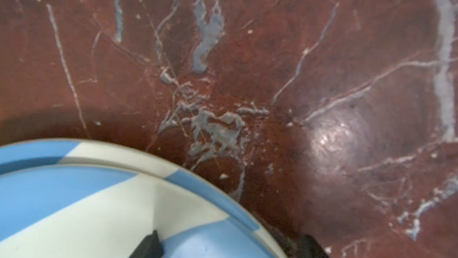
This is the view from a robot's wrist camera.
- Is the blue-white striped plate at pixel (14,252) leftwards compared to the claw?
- Yep.
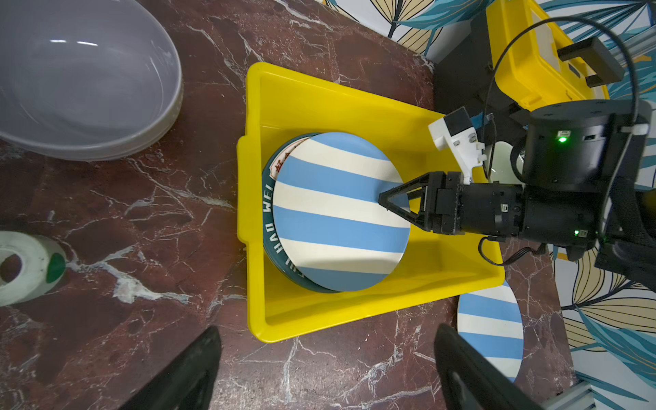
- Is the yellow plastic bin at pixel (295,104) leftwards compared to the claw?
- Yep.
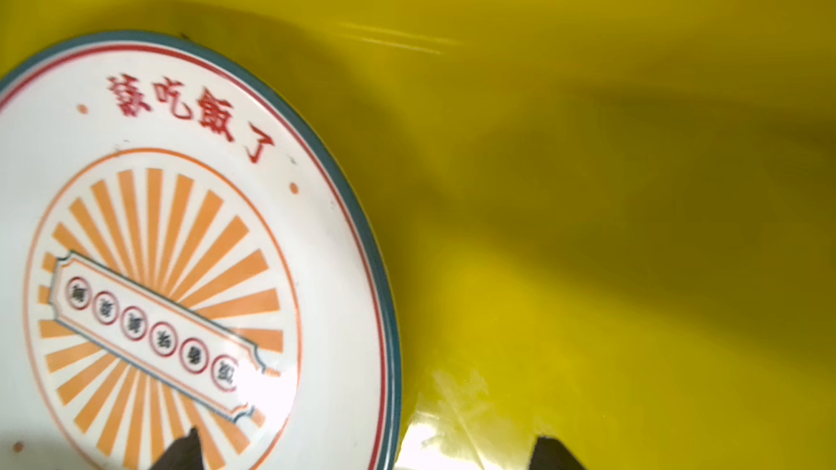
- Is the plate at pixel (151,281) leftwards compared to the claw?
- Yep.
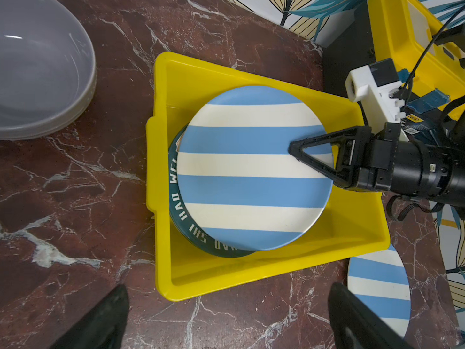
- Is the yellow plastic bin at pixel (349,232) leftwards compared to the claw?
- Nope.
